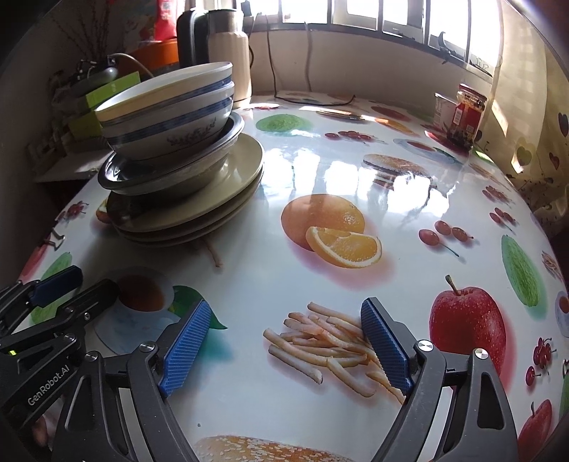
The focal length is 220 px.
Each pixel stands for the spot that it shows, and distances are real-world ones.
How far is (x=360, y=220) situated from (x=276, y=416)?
0.147m

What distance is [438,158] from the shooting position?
0.836 feet

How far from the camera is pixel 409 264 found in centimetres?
13.6

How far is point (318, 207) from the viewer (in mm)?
175

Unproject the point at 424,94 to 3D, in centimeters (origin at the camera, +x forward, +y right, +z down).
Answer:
(42.1, 40.3, -42.2)

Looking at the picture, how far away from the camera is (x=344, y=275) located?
134 mm

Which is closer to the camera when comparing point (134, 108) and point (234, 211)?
point (134, 108)

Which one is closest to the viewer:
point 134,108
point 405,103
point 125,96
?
point 134,108

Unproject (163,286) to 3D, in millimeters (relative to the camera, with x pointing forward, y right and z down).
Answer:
(129, -81, 30)

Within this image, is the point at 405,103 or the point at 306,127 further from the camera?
the point at 405,103

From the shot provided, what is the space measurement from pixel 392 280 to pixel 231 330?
104mm

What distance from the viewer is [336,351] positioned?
0.103 metres

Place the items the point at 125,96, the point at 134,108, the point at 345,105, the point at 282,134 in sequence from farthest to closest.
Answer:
the point at 345,105
the point at 282,134
the point at 125,96
the point at 134,108

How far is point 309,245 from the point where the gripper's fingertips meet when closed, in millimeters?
43

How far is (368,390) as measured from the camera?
8.7 cm

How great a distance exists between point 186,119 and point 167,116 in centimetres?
1.2

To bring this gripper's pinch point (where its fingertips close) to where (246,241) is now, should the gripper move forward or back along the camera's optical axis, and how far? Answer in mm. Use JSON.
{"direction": "forward", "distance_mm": 23}

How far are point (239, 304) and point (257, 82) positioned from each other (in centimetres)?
64.4

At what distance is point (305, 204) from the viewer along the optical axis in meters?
0.177

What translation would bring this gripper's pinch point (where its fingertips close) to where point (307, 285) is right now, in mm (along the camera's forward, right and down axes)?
(1, 13, -10)

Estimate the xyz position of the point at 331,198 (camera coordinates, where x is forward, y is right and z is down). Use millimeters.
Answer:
(183, 41, -37)

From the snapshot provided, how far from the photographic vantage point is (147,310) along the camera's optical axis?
0.386ft

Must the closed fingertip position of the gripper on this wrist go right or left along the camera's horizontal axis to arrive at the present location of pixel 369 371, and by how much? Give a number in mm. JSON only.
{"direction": "right", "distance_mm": 44}

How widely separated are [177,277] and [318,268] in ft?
0.308

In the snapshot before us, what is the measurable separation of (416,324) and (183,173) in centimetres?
16.8

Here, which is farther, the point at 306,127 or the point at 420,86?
the point at 420,86

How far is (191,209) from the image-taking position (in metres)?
0.129
